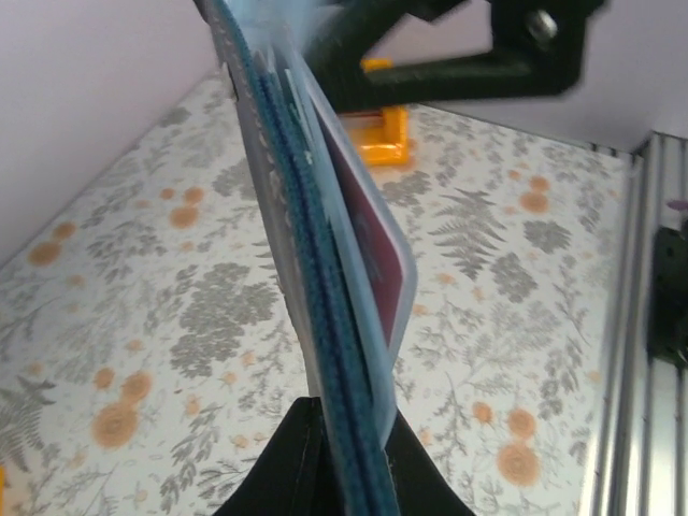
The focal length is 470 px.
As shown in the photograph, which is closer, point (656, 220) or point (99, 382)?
point (99, 382)

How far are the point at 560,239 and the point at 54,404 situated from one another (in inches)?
24.79

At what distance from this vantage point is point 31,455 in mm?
447

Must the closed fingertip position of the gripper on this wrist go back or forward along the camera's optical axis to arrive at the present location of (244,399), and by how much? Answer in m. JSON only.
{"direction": "forward", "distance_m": 0.388}

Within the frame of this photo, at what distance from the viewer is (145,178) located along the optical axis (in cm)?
67.4

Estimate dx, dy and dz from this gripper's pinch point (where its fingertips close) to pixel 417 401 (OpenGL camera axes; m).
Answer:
(0.076, -0.115, -0.390)

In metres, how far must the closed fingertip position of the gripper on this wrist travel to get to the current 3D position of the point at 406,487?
0.037

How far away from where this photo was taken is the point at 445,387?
49.4 centimetres

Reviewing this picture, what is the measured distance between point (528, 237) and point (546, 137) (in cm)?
21.9

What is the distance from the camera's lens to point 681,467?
44.7 cm

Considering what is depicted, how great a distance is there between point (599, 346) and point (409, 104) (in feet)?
1.644

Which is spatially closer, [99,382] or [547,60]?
[547,60]

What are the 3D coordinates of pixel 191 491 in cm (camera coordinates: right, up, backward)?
(-14.2, -21.8, -43.0)

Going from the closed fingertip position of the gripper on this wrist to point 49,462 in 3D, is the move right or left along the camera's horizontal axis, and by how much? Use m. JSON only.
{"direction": "left", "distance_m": 0.286}

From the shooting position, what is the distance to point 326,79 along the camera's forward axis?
11.7 centimetres

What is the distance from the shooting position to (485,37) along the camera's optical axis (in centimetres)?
73.2

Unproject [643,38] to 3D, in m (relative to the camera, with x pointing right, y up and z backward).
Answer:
(0.420, 0.308, -0.651)

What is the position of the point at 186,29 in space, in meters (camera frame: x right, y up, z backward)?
(-0.253, 0.367, -0.738)

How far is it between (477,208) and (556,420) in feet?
0.962

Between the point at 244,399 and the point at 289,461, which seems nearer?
the point at 289,461

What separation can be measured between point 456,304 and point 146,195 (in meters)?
0.449

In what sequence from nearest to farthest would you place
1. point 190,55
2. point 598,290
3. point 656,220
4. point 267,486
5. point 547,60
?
point 267,486 → point 547,60 → point 598,290 → point 656,220 → point 190,55

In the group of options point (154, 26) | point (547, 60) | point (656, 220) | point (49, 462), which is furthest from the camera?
point (154, 26)

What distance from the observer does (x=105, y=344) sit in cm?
51.8

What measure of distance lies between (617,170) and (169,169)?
66.9 cm

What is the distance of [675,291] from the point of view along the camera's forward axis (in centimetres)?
53.8

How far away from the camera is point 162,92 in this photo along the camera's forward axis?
2.430 ft
